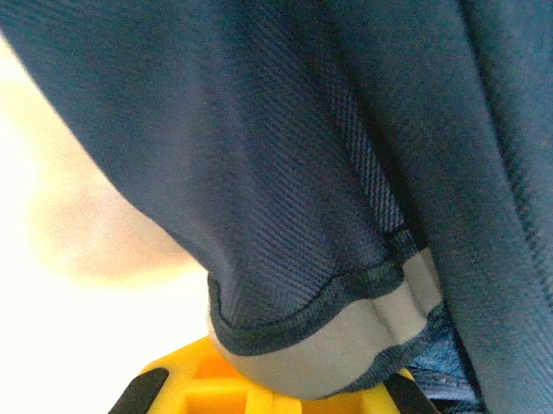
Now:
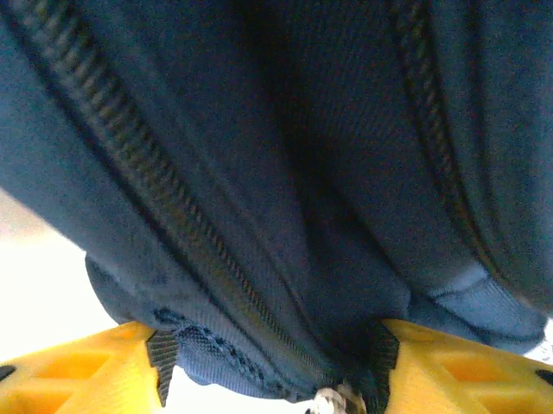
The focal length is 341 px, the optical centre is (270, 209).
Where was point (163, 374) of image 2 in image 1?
on the gripper
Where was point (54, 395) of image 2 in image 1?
moved
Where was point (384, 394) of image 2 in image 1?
on the gripper
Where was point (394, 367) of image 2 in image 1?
on the gripper
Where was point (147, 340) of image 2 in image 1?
on the gripper
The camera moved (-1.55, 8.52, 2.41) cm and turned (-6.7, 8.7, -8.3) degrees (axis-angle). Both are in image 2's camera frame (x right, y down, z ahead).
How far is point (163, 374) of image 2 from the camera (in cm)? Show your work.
Same point in image 1: it moves with the camera, so can't triangulate
Depth by eye ≈ 8.6 cm
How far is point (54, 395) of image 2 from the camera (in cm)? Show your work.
Same point in image 1: it moved, so can't triangulate
Depth by eye ≈ 5.9 cm
